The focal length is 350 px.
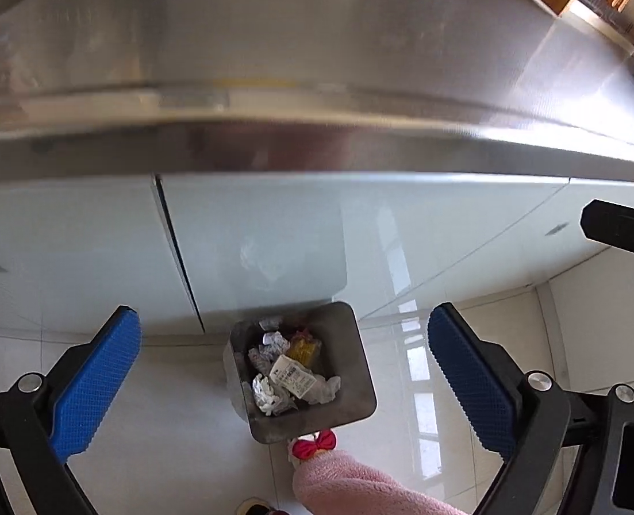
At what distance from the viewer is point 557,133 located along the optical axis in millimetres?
181

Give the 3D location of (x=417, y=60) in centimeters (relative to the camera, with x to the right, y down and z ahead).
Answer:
(5.7, -10.5, 16.5)

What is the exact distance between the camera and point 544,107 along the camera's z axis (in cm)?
18.8

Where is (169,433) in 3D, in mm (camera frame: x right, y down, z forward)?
(-342, 441, 734)

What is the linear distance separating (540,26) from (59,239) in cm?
52.3

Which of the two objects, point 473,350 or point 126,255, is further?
point 126,255

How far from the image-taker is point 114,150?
122 mm

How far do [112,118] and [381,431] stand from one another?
0.953 meters

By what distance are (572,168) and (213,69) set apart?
248mm

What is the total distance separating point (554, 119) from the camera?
186 mm

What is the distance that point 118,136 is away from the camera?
0.115 meters

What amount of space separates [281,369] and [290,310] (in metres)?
0.116

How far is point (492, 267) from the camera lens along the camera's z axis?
0.609 meters

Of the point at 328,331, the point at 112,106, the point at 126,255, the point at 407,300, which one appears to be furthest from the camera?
the point at 407,300

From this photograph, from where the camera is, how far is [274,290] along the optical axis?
18.03 inches

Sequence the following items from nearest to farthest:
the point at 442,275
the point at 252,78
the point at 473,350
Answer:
the point at 473,350
the point at 252,78
the point at 442,275

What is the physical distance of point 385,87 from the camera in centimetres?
14.9

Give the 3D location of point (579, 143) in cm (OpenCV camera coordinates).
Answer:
(18.4, -7.0, 18.6)

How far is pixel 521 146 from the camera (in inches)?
6.68

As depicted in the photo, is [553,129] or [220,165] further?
[553,129]

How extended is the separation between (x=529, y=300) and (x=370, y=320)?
2.162 feet

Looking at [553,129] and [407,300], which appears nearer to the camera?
[553,129]

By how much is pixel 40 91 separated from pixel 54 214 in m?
0.122
